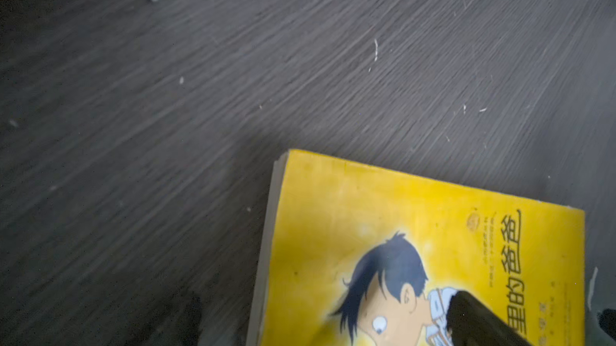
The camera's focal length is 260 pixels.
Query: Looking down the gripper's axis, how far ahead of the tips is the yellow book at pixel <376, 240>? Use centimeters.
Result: 3 cm
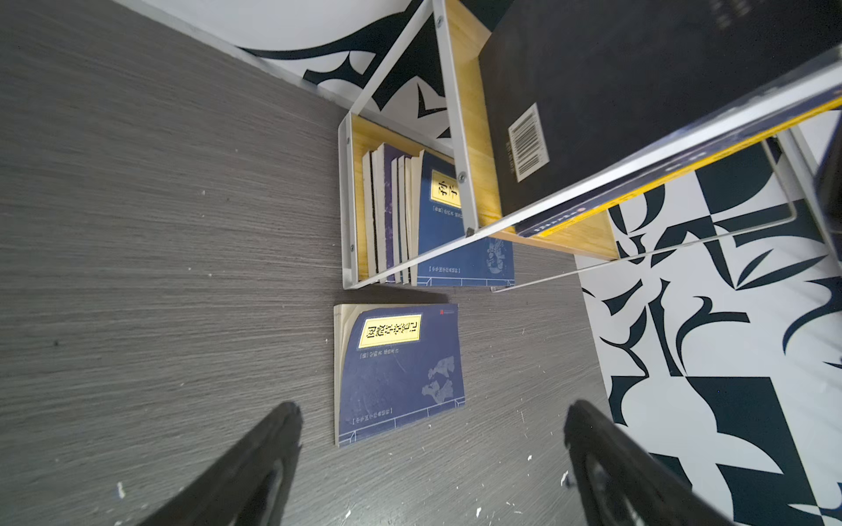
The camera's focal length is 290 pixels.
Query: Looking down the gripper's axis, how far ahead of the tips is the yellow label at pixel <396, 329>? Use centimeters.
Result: 21 cm
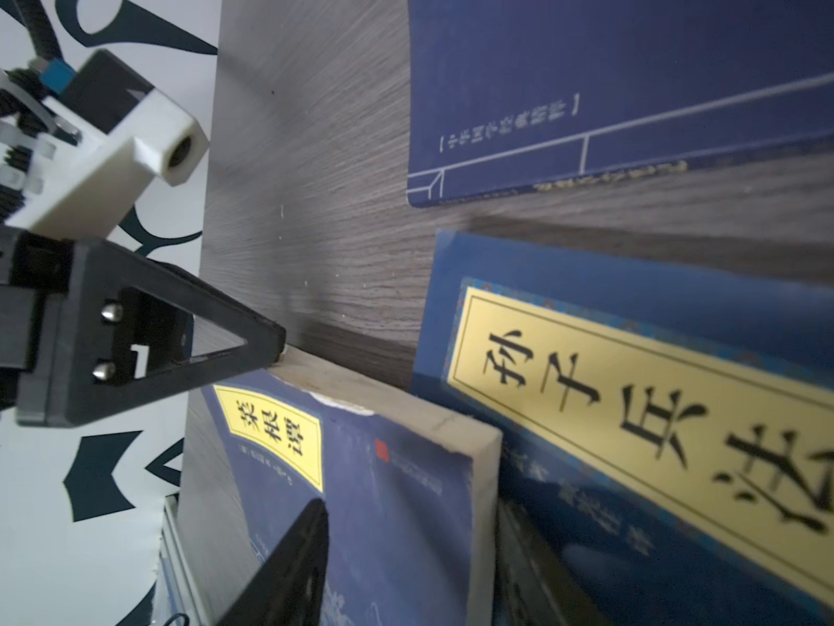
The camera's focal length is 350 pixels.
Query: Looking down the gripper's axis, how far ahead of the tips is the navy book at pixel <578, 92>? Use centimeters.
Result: 4 cm
